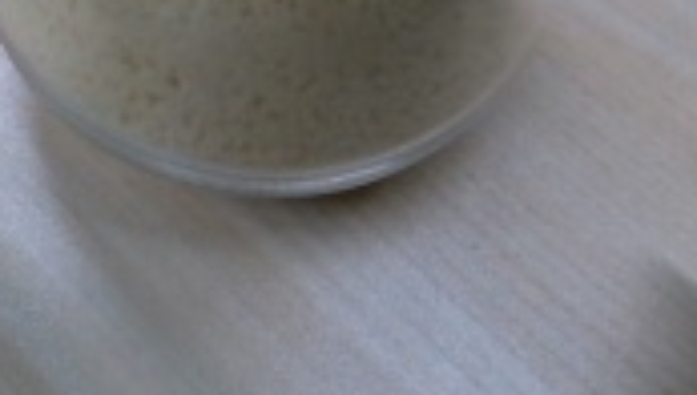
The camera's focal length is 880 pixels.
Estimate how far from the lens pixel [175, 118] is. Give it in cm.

10.0

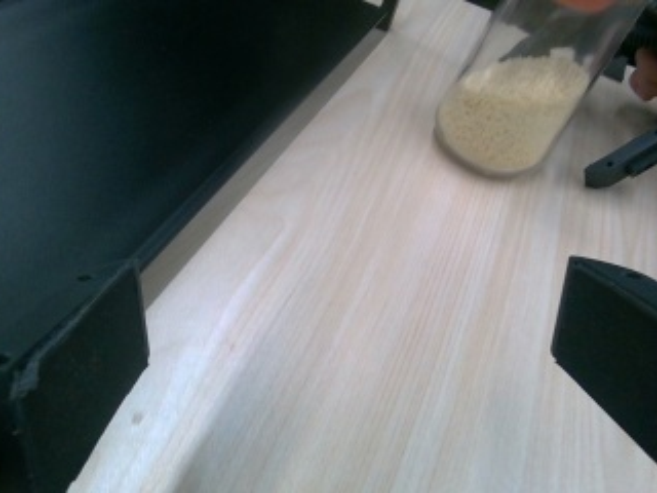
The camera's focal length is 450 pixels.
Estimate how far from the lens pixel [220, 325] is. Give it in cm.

16.9

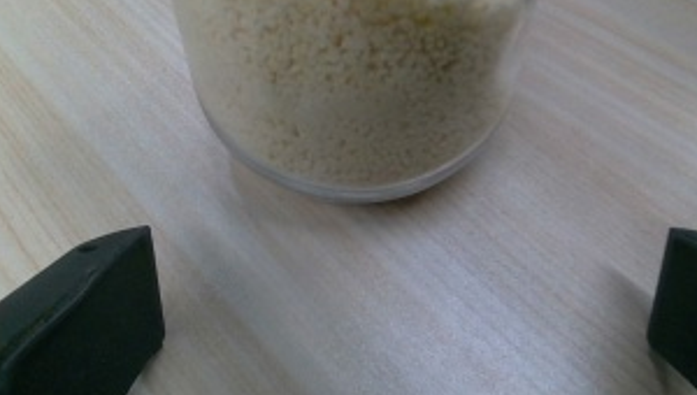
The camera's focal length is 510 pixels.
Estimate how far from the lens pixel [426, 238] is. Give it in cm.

12.7

